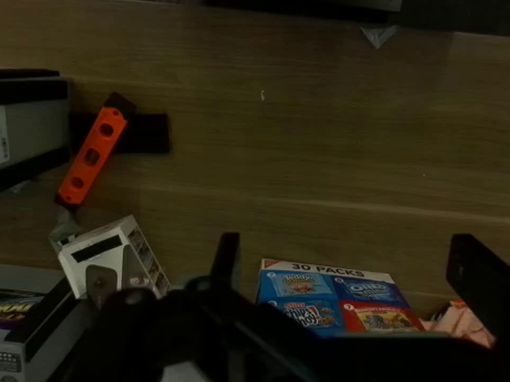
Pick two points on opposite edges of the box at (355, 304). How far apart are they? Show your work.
Physical size ≈ 24.3 cm
Edges: (257, 293), (411, 311)
Apparent size = sqrt((411 - 257)^2 + (311 - 293)^2) = 155 px
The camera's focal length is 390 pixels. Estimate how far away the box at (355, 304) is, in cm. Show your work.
Distance from the camera = focal length * physical size / apparent size = 390 * 24.3 / 155 = 61.1 cm
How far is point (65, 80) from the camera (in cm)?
61.1
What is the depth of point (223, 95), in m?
0.630
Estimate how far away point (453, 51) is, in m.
0.598
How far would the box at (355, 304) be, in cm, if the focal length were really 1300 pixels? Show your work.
Distance from the camera = focal length * physical size / apparent size = 1300 * 24.3 / 155 = 203.8 cm
